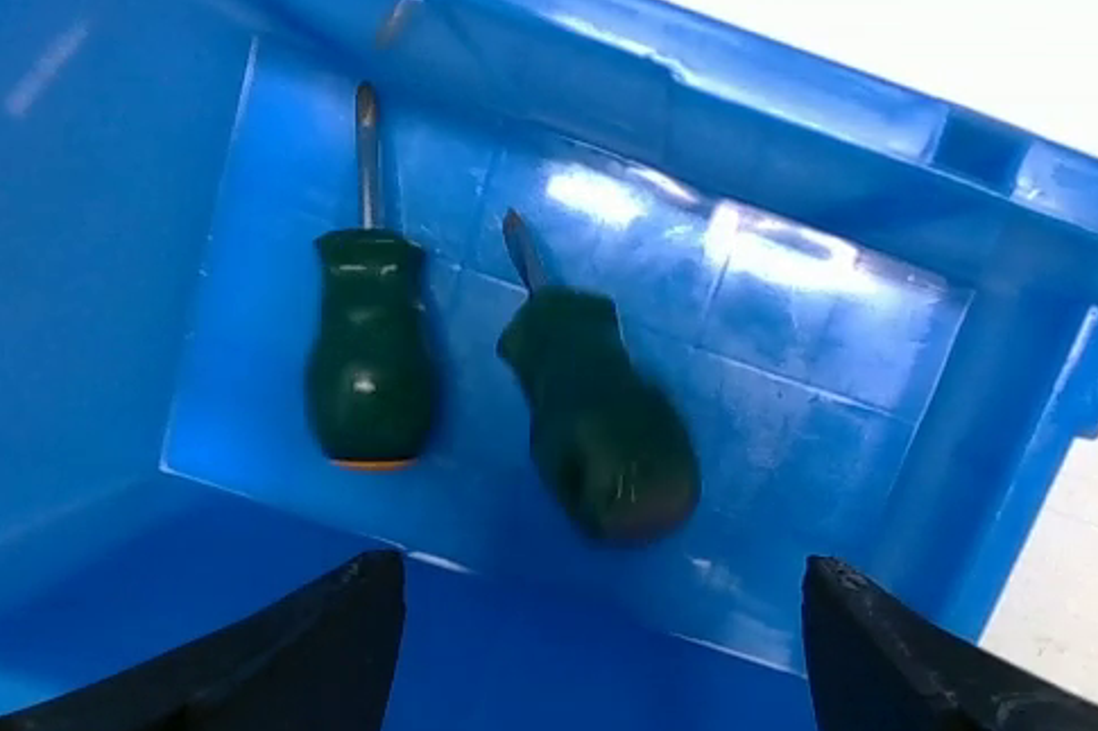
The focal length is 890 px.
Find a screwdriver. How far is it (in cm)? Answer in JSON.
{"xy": [372, 392], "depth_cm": 22.7}
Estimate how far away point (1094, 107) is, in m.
0.230
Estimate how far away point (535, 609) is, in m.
0.251
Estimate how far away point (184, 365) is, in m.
0.247
